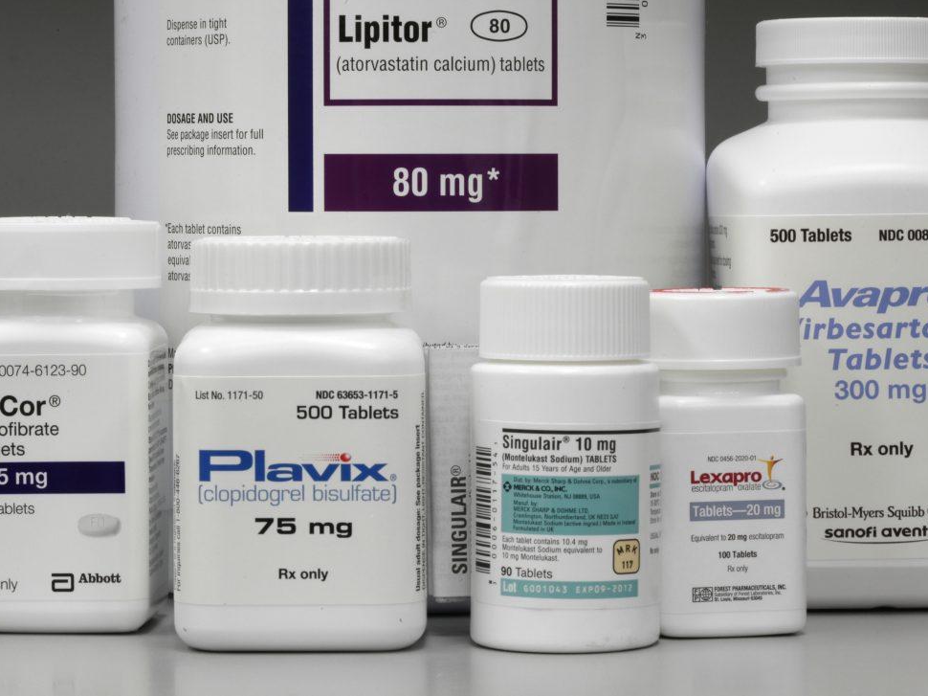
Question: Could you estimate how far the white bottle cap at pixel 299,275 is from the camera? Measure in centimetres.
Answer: 56.1 centimetres

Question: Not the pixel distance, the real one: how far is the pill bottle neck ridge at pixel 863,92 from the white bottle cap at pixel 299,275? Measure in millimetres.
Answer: 148 millimetres

